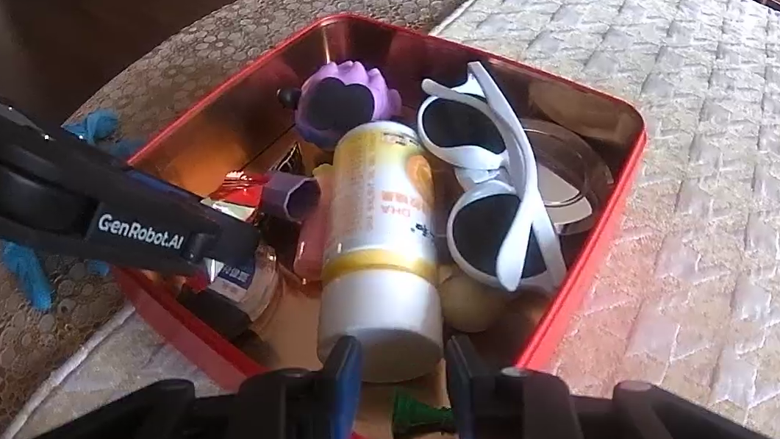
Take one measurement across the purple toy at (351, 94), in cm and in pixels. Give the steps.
True size: about 4.8 cm
Endpoints: (295, 126), (382, 77)
Apparent size = sqrt((382 - 295)^2 + (126 - 77)^2) = 100 px
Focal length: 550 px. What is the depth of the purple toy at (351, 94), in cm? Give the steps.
Depth = focal length * true size / apparent size = 550 * 4.8 / 100 = 26.4 cm
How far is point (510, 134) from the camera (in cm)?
21.2
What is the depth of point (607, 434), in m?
0.083
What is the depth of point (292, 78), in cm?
28.9
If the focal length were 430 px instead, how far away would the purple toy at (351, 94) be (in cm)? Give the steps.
Depth = focal length * true size / apparent size = 430 * 4.8 / 100 = 20.6 cm
